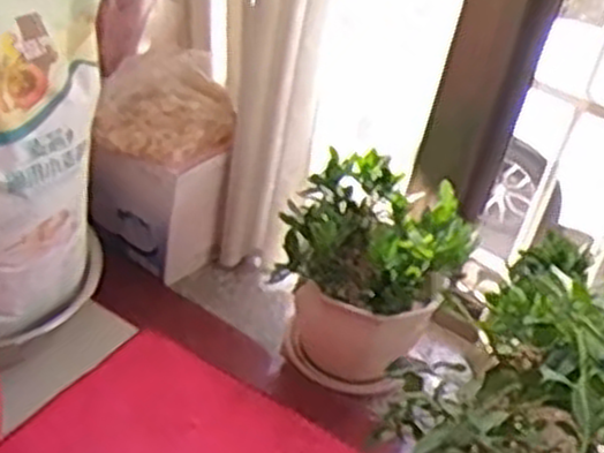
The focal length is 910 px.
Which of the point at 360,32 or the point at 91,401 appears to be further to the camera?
the point at 360,32

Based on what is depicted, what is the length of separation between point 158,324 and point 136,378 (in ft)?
0.70

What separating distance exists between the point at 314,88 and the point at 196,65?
0.639ft

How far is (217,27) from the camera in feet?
4.66

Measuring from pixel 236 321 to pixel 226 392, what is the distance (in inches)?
6.81

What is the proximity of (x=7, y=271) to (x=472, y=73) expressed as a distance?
2.206 feet

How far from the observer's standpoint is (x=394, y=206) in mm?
1327

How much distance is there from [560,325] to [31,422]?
684mm

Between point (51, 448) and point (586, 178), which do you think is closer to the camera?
point (51, 448)

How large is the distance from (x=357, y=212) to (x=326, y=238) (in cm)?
9.7

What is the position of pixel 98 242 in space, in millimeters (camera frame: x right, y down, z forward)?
(-313, 25, 1377)

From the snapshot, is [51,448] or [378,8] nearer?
[51,448]

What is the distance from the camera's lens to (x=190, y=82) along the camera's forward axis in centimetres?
139.3

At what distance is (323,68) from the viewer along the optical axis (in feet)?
4.37

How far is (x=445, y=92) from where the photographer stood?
1.31 meters

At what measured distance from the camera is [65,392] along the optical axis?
119.7 cm

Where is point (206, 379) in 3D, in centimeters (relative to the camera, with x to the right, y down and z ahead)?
(-13.3, 21.4, 126.0)

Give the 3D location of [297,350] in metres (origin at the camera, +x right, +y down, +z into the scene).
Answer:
(-0.007, 0.189, 1.380)

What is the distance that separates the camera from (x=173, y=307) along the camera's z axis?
1.43 m

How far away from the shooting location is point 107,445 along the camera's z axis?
1.15 metres

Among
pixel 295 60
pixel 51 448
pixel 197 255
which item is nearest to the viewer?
pixel 51 448

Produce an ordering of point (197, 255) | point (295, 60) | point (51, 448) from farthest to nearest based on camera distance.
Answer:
1. point (197, 255)
2. point (295, 60)
3. point (51, 448)

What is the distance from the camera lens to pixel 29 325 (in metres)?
1.17
